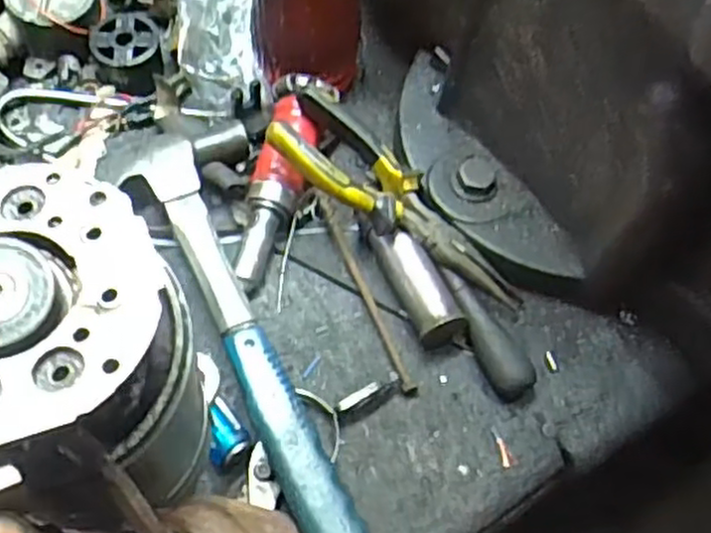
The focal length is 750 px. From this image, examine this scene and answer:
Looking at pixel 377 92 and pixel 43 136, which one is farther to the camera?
pixel 377 92

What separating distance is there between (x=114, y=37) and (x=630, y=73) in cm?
36.7

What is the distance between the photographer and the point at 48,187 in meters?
0.174

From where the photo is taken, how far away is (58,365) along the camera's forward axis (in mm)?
151

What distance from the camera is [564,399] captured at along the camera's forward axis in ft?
1.629

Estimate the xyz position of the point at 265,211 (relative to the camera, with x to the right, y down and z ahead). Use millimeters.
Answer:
(-64, -37, 516)

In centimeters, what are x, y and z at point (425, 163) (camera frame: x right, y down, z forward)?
(4.6, -7.1, 53.8)

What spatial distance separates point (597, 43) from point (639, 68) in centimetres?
3.1

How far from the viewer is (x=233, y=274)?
490mm

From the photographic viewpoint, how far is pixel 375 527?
44.6cm

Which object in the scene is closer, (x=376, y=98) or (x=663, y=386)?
(x=663, y=386)

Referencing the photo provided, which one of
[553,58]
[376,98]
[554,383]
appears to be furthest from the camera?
[376,98]

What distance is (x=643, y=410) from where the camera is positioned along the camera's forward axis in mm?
503

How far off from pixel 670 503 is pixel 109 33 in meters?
1.315

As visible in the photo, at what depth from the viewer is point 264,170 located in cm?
51.8

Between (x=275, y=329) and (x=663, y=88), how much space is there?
0.265 metres

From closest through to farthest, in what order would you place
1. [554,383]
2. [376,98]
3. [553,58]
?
[553,58], [554,383], [376,98]

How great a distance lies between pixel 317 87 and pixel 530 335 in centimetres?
22.4

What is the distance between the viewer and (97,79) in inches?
22.55

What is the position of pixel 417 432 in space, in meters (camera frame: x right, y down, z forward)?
(0.037, 0.106, 0.477)

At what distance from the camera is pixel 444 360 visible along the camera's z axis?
1.645 ft

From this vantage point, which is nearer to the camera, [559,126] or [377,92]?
[559,126]

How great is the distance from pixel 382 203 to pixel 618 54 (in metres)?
0.158
